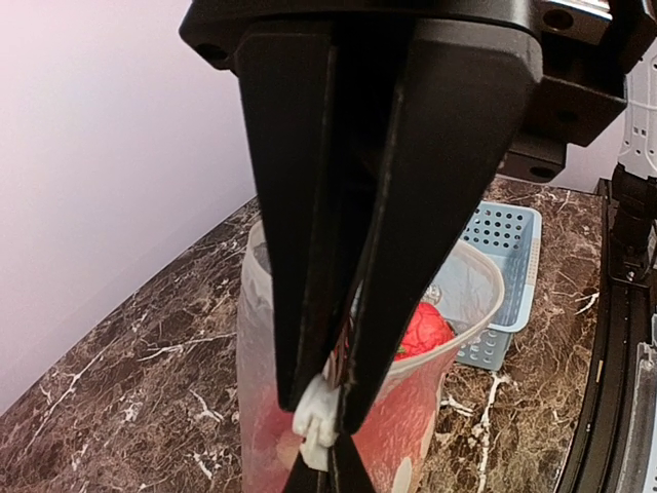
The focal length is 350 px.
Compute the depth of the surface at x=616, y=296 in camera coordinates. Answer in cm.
roughly 34.1 centimetres
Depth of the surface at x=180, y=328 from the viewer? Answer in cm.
roughly 50.2 centimetres
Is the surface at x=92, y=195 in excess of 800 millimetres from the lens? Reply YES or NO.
NO
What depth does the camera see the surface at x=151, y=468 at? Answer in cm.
roughly 31.7 centimetres
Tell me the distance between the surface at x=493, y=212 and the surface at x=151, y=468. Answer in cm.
roughly 53.1 centimetres
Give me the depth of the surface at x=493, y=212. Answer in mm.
roughly 428 millimetres
